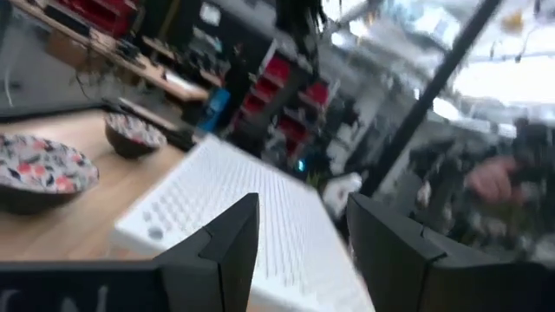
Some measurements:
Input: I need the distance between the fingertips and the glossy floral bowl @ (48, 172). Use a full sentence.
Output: The Euclidean distance from the gripper fingertips to the glossy floral bowl @ (48, 172) is 15.1 inches.
